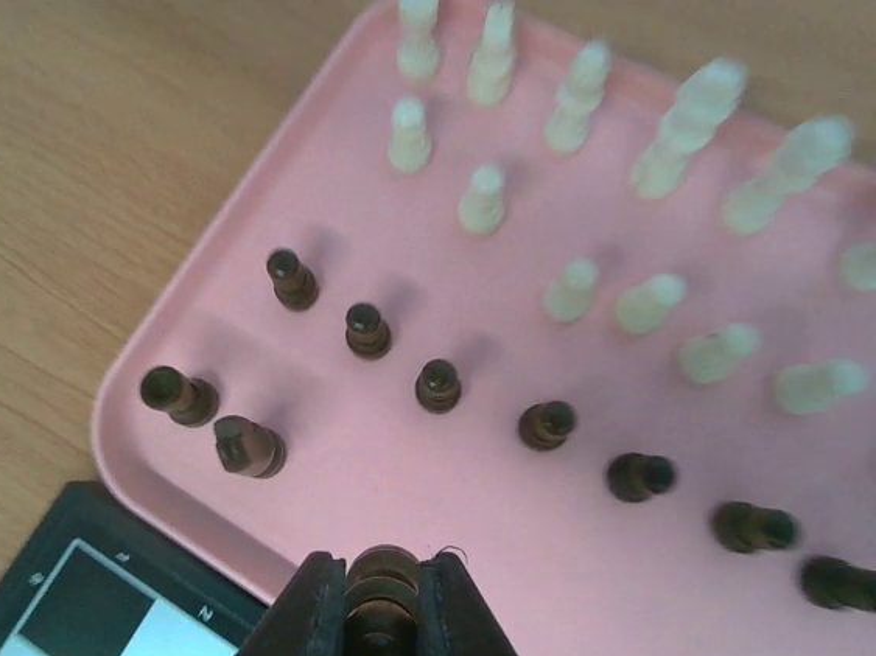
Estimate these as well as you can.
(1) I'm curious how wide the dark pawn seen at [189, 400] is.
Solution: 1.3 centimetres
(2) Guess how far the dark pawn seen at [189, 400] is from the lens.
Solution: 19.4 centimetres
